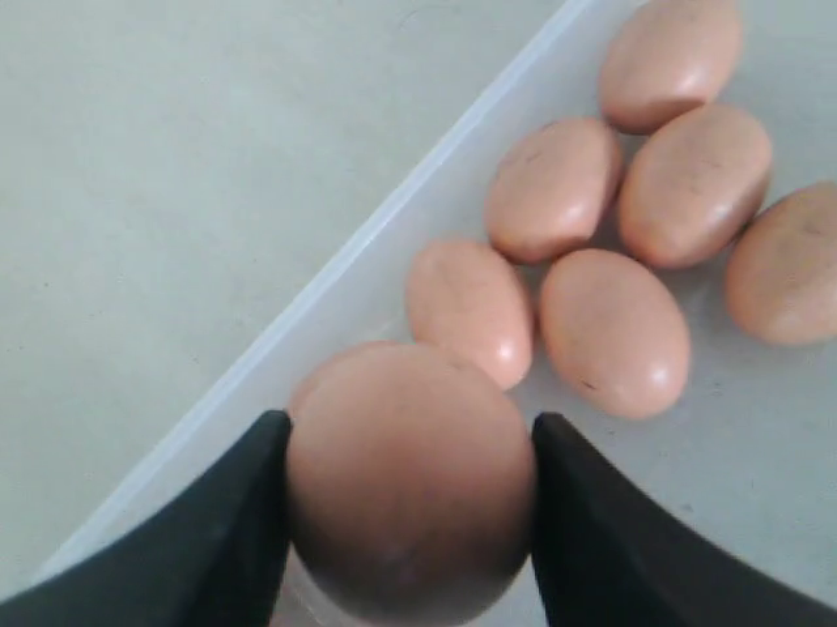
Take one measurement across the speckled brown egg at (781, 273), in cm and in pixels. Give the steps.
Actual size: about 4.3 cm
Opposite edges: (781, 200), (781, 344)
Apparent size = 344 - 200 = 144 px
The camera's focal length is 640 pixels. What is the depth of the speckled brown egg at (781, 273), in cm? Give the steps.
Distance from the camera = focal length * actual size / apparent size = 640 * 4.3 / 144 = 19.1 cm
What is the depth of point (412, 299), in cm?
21.2
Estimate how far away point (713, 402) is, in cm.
22.2
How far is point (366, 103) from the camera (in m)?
0.29
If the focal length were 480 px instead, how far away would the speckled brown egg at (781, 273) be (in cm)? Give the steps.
Distance from the camera = focal length * actual size / apparent size = 480 * 4.3 / 144 = 14.3 cm
